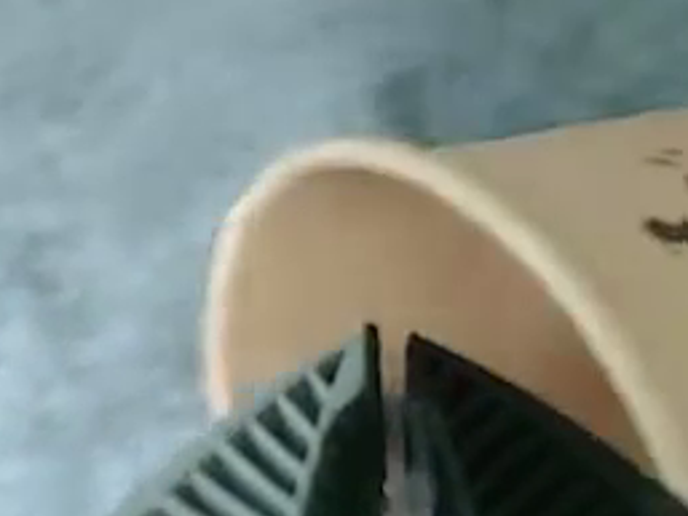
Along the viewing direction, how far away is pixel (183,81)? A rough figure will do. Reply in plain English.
Approximately 180 mm.
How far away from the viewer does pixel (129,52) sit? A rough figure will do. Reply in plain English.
Roughly 180 mm.
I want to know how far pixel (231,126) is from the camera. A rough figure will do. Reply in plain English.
182 mm, roughly.
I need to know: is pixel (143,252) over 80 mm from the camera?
yes
